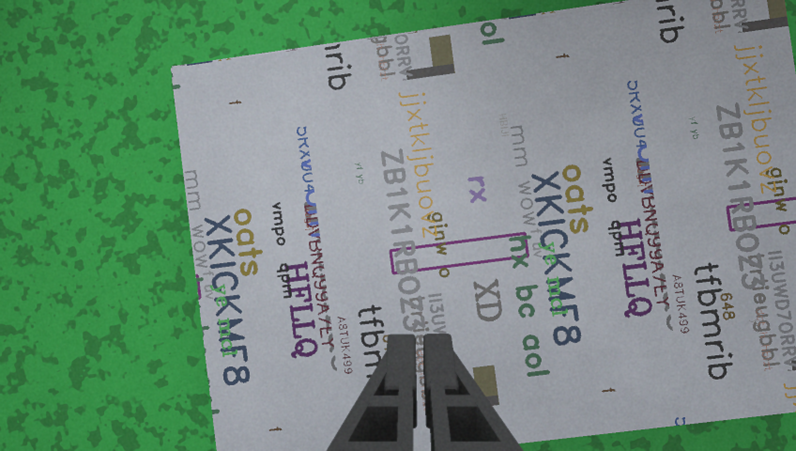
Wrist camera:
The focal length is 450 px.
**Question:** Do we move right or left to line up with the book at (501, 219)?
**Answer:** right

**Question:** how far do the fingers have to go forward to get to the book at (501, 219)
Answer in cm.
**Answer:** About 4 centimeters.

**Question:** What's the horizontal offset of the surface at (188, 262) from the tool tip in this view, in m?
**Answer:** About 0.08 meters left.

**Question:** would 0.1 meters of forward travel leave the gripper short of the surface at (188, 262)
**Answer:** No.

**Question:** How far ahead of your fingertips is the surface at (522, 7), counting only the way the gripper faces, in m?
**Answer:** Roughly 0.09 meters.

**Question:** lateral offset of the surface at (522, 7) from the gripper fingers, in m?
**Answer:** 0.04 meters right, more or less.

